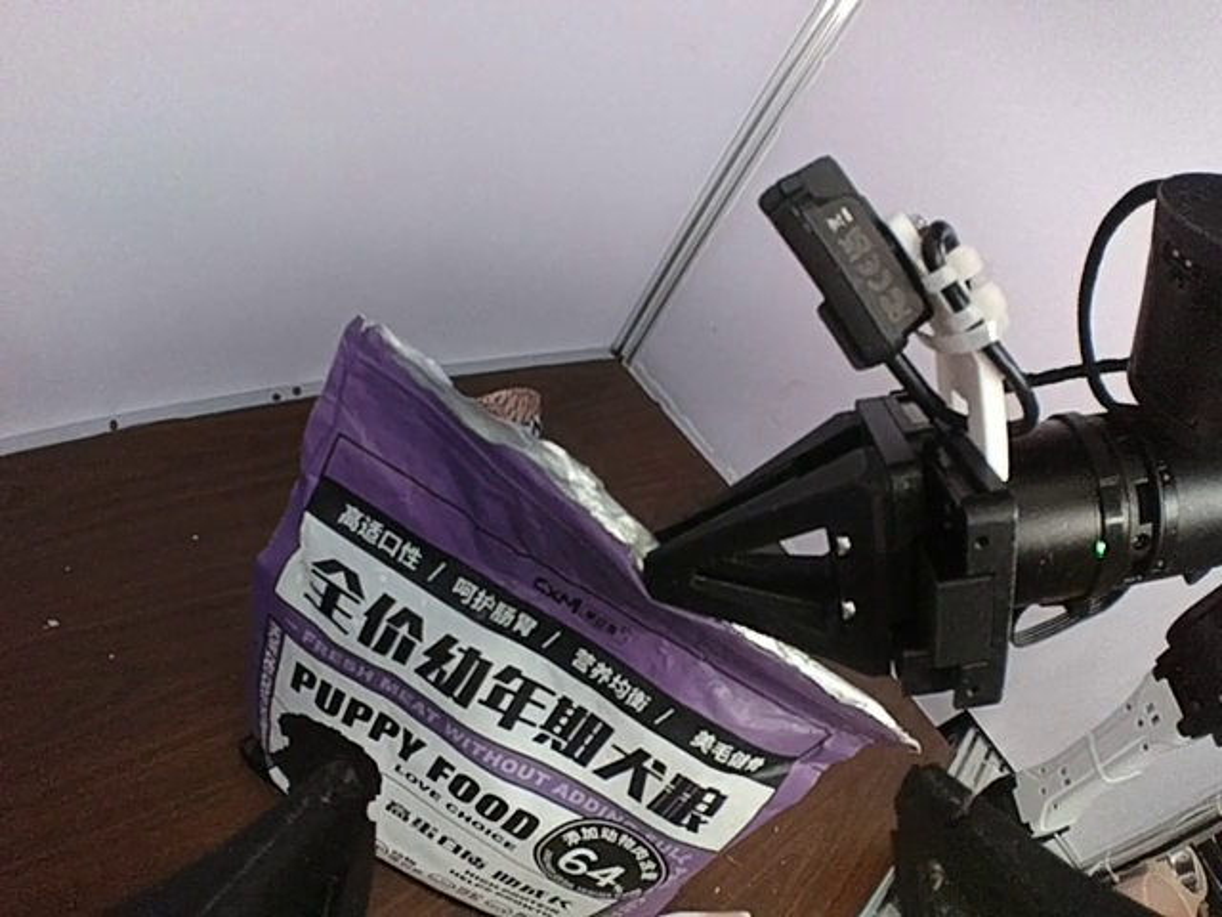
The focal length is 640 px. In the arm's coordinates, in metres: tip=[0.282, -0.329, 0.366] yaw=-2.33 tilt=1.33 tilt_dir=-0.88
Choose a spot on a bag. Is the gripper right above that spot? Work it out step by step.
Bag: pixel (575, 736)
Spot straight below the gripper: below the picture
Error right in the picture ~ 0.038 m
Error up in the picture ~ 0.084 m
Picture right, in the arm's axes = (cos(yaw), sin(yaw)) = (cos(-2.33), sin(-2.33)) = (-0.688, -0.725)
Picture up, in the arm's axes = (-sin(yaw), cos(yaw)) = (0.725, -0.688)
Move = error right * picture right + error up * picture up = 0.038 * (-0.688, -0.725) + 0.084 * (0.725, -0.688) = (0.035, -0.085) m
Target = tip + move = (0.282, -0.329) + (0.035, -0.085) = (0.317, -0.414) m
Length of the move = sqrt(0.035**2 + (-0.085)**2) = 0.092 m
Lined up (within 0.02 m)? 0.092 >= 0.02, so no
